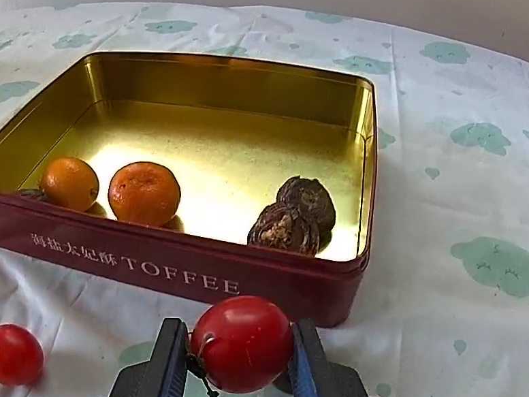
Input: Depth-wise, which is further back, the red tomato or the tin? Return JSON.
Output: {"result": "tin"}
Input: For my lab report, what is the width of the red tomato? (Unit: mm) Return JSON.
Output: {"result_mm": 28}
